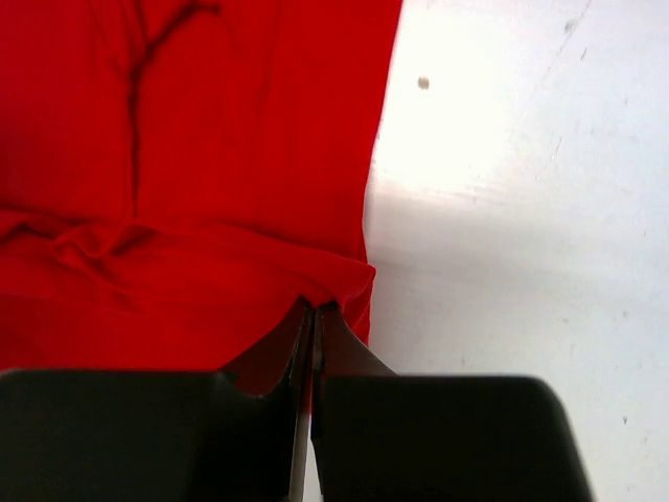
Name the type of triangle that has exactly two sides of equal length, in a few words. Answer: An isosceles triangle
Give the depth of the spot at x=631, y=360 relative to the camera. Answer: Around 222 mm
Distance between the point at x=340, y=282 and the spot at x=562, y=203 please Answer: Around 125 mm
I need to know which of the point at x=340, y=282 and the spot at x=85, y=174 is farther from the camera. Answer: The spot at x=85, y=174
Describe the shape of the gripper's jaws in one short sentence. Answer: The jaws are broad blocks at the bottom that taper to a narrow tip where they meet.
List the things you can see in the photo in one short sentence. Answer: A piece of fabric, a speckled flat surface and the gripper's dark jaws are in view.
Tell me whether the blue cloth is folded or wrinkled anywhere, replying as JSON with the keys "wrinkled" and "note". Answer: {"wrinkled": true, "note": "The cloth is red, not blue, and it has visible folds and wrinkles."}
